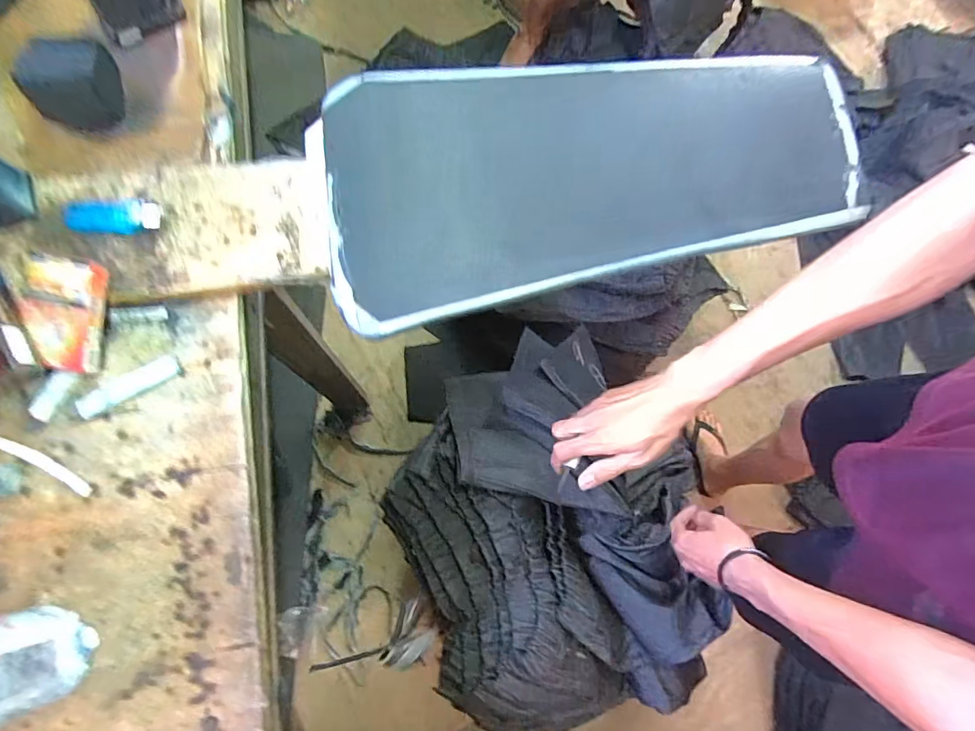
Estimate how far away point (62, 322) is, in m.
0.381
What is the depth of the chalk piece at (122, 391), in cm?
40.5
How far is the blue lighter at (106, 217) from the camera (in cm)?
41.9
